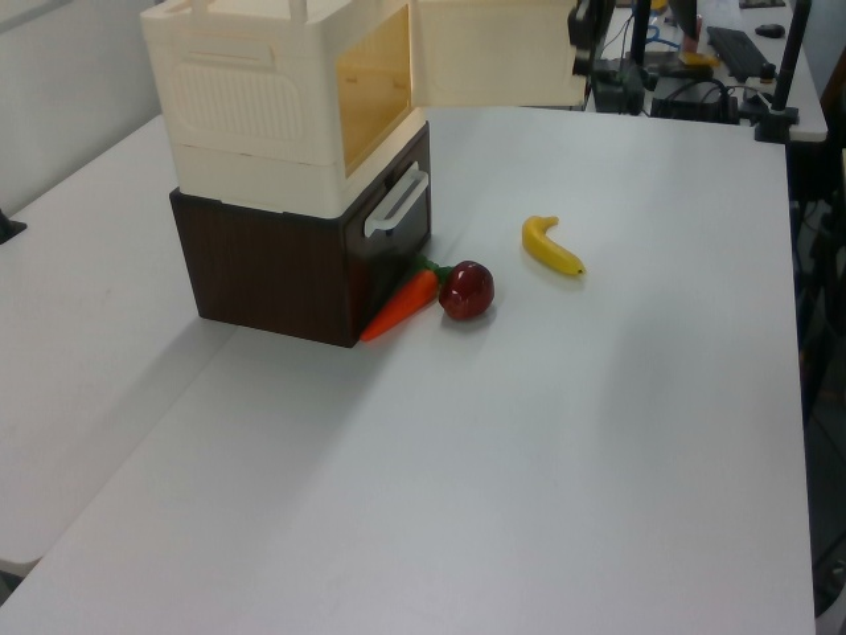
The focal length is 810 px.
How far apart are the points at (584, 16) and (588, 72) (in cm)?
9.9
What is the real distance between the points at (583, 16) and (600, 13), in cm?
4.1
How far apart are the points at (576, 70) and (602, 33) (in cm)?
5.5
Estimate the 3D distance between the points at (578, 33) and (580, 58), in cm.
5.5
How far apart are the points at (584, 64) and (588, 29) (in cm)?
6.8
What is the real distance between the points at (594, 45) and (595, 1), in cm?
6.6
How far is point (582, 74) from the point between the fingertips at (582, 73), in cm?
0.8
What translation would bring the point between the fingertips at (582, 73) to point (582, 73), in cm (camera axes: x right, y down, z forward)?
-0.3, 0.4, -1.3
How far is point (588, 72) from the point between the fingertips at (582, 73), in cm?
1.4
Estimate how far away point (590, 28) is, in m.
0.98
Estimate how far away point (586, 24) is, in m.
0.96
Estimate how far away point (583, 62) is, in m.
1.04
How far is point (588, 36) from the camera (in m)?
0.98
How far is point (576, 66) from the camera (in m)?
1.04
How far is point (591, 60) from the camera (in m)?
1.04
